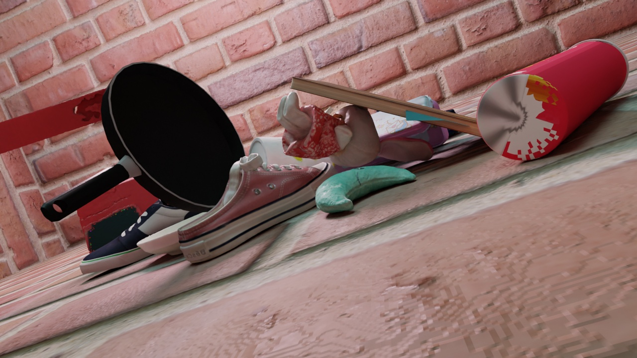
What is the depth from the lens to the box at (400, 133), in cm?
72.1
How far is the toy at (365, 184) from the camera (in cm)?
47.5
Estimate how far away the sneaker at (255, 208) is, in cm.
55.1
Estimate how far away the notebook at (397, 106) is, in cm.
55.2
